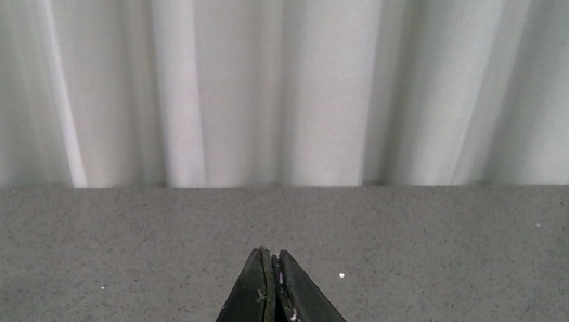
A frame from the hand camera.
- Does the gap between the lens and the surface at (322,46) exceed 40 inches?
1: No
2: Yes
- 1
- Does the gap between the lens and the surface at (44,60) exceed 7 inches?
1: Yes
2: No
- 1
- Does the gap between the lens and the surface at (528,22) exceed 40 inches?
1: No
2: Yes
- 1
